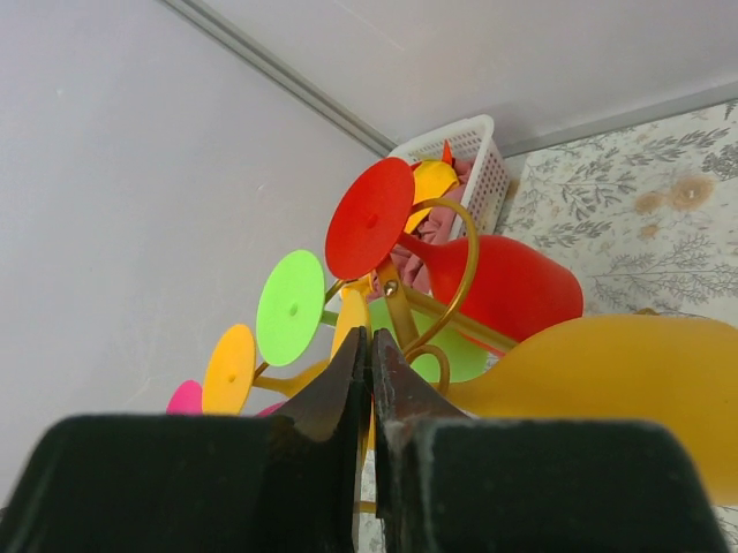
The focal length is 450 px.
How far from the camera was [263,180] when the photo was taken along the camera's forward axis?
0.780 m

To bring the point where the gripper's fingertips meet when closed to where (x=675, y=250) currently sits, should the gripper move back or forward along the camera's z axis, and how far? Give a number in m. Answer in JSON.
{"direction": "forward", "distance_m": 0.309}

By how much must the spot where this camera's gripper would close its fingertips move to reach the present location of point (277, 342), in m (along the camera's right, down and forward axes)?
(-0.062, 0.021, 0.144)

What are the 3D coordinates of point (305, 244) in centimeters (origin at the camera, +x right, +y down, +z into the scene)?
(-12.5, -6.8, 82.8)

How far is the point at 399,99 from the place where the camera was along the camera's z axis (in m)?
0.752

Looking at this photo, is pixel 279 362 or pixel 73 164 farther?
pixel 73 164

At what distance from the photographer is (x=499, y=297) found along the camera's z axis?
28.1 centimetres

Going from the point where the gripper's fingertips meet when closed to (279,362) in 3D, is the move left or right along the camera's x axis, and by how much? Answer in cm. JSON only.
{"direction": "left", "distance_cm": 5.7}

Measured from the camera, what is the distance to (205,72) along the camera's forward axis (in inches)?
28.31

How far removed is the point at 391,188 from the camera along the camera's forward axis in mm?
251

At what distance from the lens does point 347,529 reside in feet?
0.225

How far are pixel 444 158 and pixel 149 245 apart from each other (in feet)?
1.552

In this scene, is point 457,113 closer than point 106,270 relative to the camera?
No

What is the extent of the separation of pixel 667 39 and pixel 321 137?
54.6 cm

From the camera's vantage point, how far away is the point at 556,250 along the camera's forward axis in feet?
1.895

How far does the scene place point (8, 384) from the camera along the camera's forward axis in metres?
0.599

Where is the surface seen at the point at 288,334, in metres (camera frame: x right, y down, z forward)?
(-0.053, 0.033, 0.285)

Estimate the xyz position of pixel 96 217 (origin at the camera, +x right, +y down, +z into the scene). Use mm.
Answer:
(-400, -93, 646)

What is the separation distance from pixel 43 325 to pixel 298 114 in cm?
52.1

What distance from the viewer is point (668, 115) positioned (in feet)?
1.748

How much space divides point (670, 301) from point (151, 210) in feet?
2.265

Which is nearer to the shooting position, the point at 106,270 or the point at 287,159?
the point at 106,270

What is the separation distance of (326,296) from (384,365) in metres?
0.166

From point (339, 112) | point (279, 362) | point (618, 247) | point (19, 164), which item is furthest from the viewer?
point (339, 112)

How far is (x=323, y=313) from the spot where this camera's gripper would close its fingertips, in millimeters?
141

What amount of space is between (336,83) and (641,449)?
82.2 cm

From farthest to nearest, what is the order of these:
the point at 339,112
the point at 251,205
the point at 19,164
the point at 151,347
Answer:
the point at 339,112, the point at 251,205, the point at 151,347, the point at 19,164
